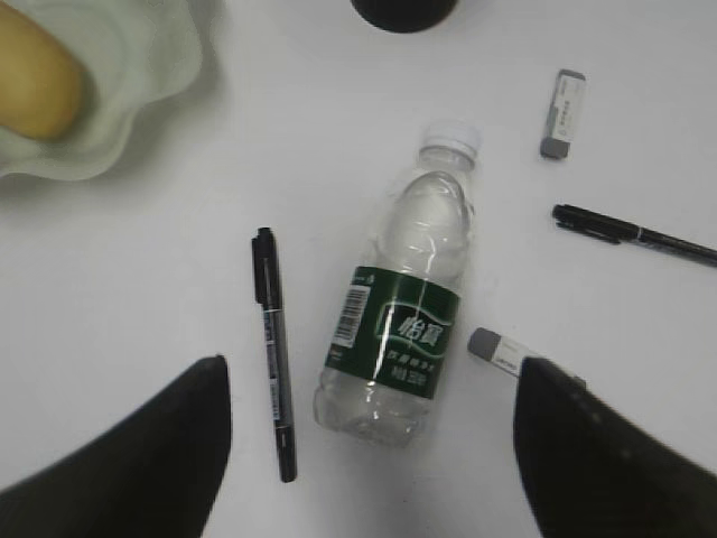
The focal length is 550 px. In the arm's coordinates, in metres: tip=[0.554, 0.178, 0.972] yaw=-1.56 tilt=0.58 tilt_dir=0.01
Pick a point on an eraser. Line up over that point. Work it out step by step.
Eraser: pixel (503, 351)
Going straight down, the gripper lands at: (364, 388)
Gap right in the image ≈ 0.077 m
Gap up in the image ≈ 0.019 m
Image right, in the arm's axes = (cos(yaw), sin(yaw)) = (cos(-1.56), sin(-1.56)) = (0.011, -1.000)
Image up, in the arm's axes = (-sin(yaw), cos(yaw)) = (1.000, 0.011)
Move = gap right * image right + gap up * image up = 0.077 * (0.011, -1.000) + 0.019 * (1.000, 0.011) = (0.020, -0.077) m
New position = tip + move = (0.554, 0.178) + (0.020, -0.077) = (0.574, 0.101) m
Distance to move = sqrt(0.020^2 + (-0.077)^2) = 0.080 m
Already lined up (within 0.02 m)? 0.080 >= 0.02, so no
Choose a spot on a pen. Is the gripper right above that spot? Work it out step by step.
Pen: pixel (271, 349)
Going straight down, the gripper lands at: (364, 388)
Gap right in the image ≈ -0.051 m
Gap up in the image ≈ 0.019 m
Image right, in the arm's axes = (cos(yaw), sin(yaw)) = (cos(-1.56), sin(-1.56)) = (0.011, -1.000)
Image up, in the arm's axes = (-sin(yaw), cos(yaw)) = (1.000, 0.011)
Move = gap right * image right + gap up * image up = -0.051 * (0.011, -1.000) + 0.019 * (1.000, 0.011) = (0.018, 0.051) m
New position = tip + move = (0.554, 0.178) + (0.018, 0.051) = (0.572, 0.229) m
Distance to move = sqrt(0.018^2 + 0.051^2) = 0.054 m
Lined up (within 0.02 m)? 0.054 >= 0.02, so no
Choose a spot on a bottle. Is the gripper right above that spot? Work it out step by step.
Bottle: pixel (409, 304)
Going straight down, the gripper lands at: (364, 388)
Gap right in the image ≈ 0.021 m
Gap up in the image ≈ 0.039 m
Image right, in the arm's axes = (cos(yaw), sin(yaw)) = (cos(-1.56), sin(-1.56)) = (0.011, -1.000)
Image up, in the arm's axes = (-sin(yaw), cos(yaw)) = (1.000, 0.011)
Move = gap right * image right + gap up * image up = 0.021 * (0.011, -1.000) + 0.039 * (1.000, 0.011) = (0.039, -0.021) m
New position = tip + move = (0.554, 0.178) + (0.039, -0.021) = (0.593, 0.157) m
Distance to move = sqrt(0.039^2 + (-0.021)^2) = 0.044 m
Lined up (within 0.02 m)? 0.044 >= 0.02, so no
